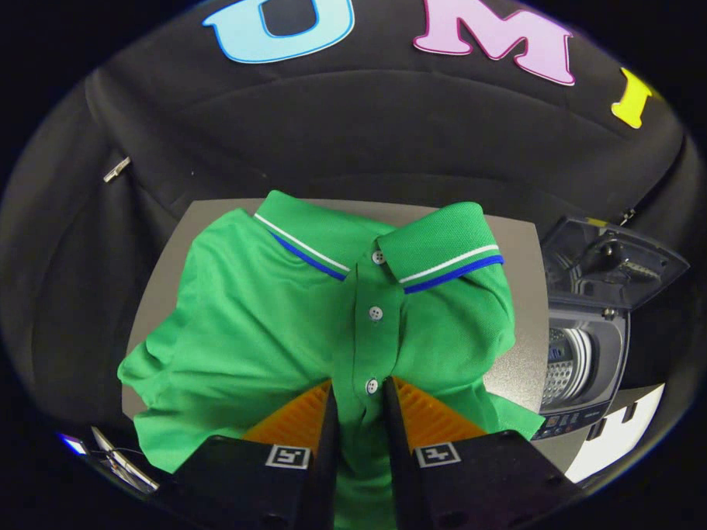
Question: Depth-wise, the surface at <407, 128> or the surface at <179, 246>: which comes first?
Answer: the surface at <179, 246>

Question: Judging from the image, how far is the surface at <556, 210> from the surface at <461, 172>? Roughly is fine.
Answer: approx. 41cm

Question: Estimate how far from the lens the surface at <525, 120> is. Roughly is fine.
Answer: approx. 39cm

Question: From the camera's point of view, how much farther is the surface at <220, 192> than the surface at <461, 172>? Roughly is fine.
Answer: approx. 18cm

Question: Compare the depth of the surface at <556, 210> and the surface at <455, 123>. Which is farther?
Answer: the surface at <556, 210>

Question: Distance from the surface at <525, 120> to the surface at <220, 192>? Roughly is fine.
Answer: approx. 99cm

